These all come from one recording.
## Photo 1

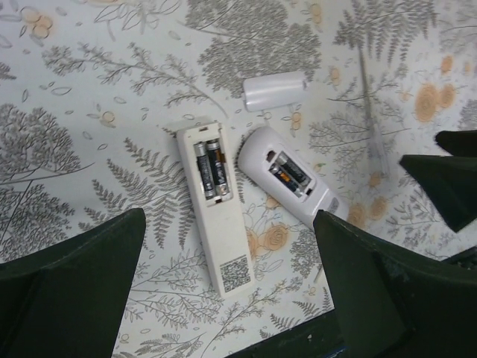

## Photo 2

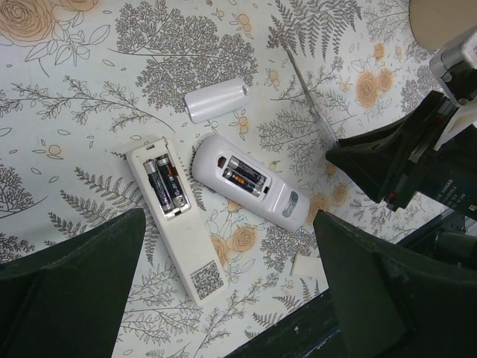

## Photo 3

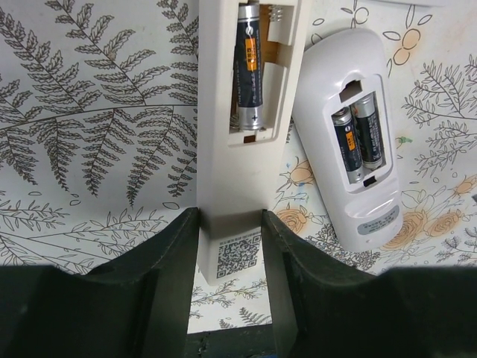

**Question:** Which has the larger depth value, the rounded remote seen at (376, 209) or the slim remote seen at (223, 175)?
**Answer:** The rounded remote is deeper.

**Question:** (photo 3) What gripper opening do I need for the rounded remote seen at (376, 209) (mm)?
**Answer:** Somewhere near 45 mm.

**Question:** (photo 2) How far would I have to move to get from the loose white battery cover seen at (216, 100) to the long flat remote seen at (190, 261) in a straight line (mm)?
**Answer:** roughly 143 mm

